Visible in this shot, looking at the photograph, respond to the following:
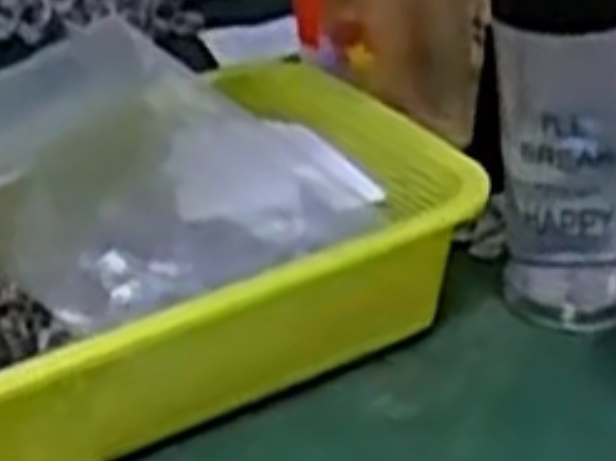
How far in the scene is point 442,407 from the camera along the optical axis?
72.4 cm

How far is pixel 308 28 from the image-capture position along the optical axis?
3.168 ft

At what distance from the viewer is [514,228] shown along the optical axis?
788 mm

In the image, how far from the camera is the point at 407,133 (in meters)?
0.797

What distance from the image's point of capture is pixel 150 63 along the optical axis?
837 millimetres

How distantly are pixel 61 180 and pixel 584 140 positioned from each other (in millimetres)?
224

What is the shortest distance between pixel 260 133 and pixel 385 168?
58mm

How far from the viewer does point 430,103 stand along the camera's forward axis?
3.078ft

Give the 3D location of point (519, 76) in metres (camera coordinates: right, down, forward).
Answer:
(0.088, -0.065, 0.737)

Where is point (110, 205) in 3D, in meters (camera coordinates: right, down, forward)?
(-0.085, -0.010, 0.793)

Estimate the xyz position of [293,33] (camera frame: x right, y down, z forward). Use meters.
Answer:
(-0.007, -0.110, 1.008)

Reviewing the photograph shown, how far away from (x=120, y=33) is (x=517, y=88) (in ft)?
0.637

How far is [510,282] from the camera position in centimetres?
79.2

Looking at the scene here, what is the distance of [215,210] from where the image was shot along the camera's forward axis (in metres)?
0.799

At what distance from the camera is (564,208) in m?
0.743
